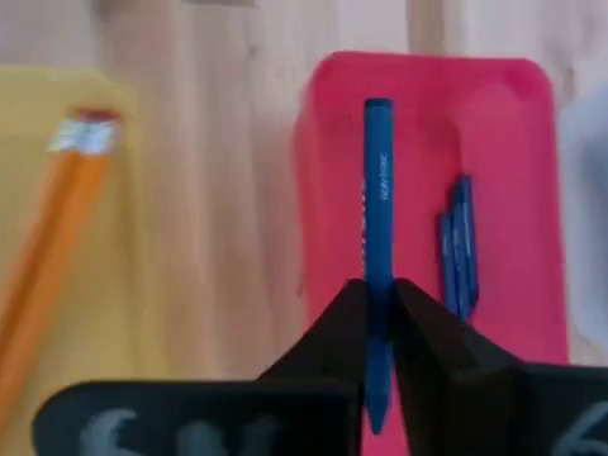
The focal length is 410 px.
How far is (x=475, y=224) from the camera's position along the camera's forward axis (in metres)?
0.251

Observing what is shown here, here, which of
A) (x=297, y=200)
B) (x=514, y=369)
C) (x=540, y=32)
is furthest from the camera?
(x=540, y=32)

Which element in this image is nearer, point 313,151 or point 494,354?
point 494,354

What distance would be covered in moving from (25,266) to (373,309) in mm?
165

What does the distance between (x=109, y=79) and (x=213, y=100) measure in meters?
0.050

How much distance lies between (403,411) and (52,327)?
0.601 feet

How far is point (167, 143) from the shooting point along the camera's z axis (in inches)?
8.40

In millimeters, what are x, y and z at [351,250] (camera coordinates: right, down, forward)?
(28, 13, 236)

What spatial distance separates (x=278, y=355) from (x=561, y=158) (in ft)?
0.746

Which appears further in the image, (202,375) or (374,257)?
(202,375)

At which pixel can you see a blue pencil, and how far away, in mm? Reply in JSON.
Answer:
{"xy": [374, 281], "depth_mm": 97}

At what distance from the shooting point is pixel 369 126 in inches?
3.75

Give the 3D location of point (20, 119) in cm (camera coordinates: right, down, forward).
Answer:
(-13.2, -5.1, 19.9)

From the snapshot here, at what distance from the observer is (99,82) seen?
20.6 centimetres

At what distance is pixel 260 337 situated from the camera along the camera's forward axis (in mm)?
226

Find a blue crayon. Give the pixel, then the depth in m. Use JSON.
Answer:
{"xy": [376, 190], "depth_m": 0.095}

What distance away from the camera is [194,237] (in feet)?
0.713

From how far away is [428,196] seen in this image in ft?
0.808

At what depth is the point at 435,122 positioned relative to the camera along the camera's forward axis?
24.5cm
